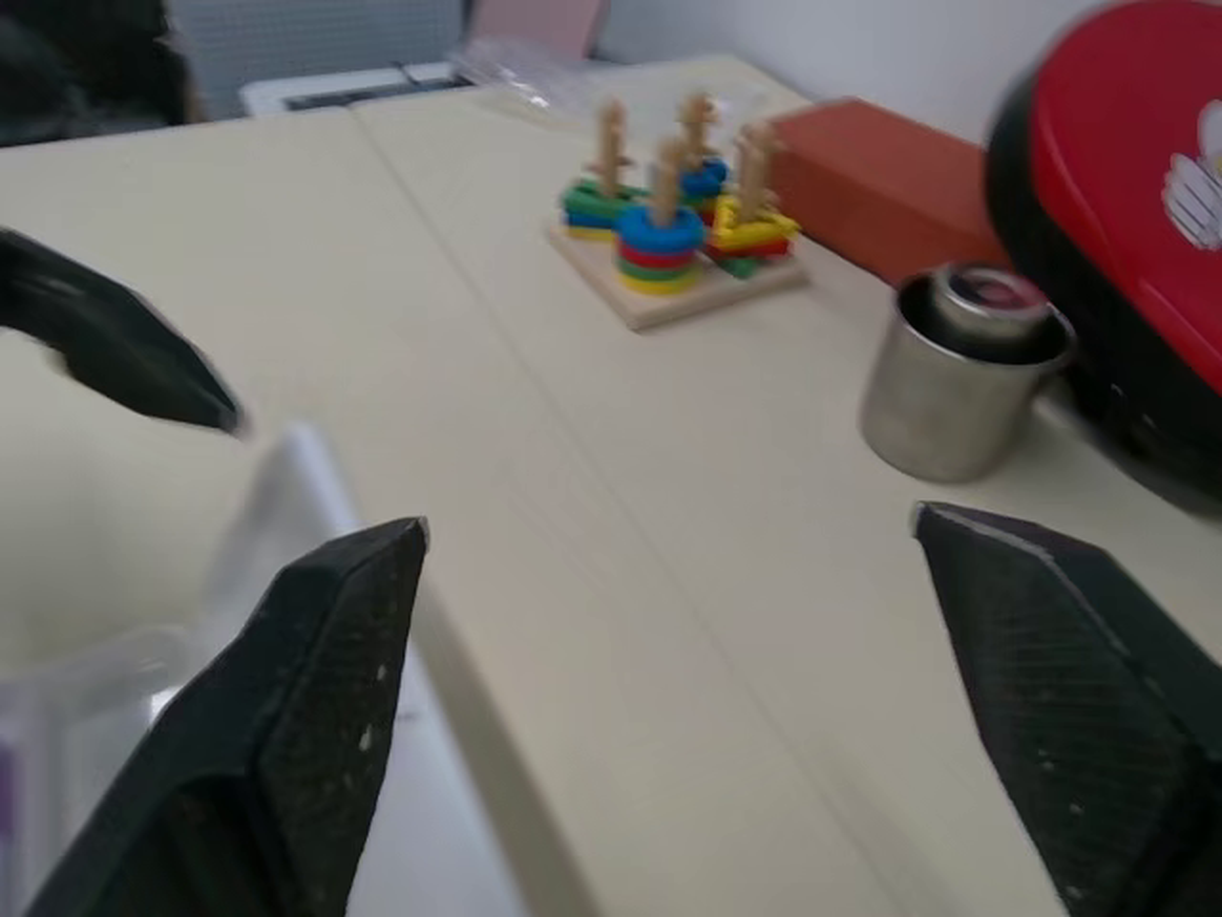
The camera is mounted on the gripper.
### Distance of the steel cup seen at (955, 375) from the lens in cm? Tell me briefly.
31.9 centimeters, roughly.

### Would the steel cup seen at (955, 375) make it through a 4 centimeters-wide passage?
No

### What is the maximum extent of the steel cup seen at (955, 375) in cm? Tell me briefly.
Estimated 10.2 centimeters.

